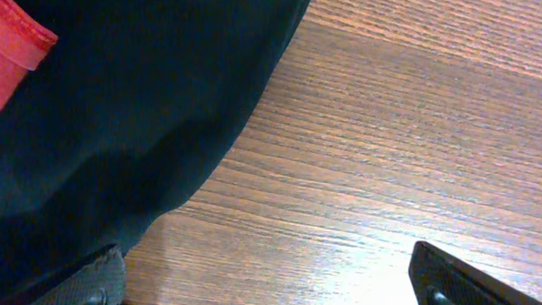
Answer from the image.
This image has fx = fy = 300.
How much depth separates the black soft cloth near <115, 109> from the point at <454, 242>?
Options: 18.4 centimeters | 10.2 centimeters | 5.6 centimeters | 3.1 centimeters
3.1 centimeters

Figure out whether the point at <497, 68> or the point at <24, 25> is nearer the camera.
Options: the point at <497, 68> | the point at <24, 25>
the point at <24, 25>

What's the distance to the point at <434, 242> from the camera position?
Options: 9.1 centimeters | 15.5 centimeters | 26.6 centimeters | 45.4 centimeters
15.5 centimeters

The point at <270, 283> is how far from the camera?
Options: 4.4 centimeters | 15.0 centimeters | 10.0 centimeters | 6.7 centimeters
15.0 centimeters

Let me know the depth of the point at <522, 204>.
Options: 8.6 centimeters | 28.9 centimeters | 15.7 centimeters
15.7 centimeters

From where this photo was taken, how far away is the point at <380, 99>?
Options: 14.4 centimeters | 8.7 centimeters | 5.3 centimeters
14.4 centimeters

